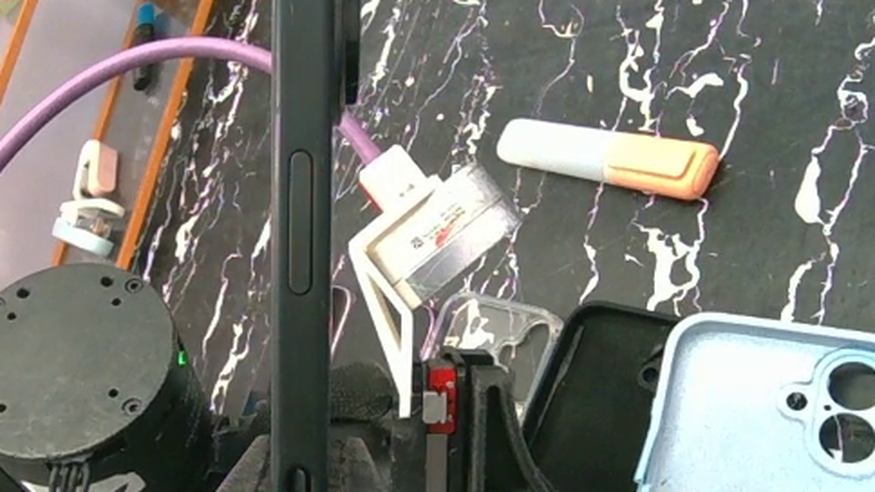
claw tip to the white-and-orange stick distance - 10.2 inches
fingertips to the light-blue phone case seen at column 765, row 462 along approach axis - 2.4 inches
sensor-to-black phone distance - 3.9 inches
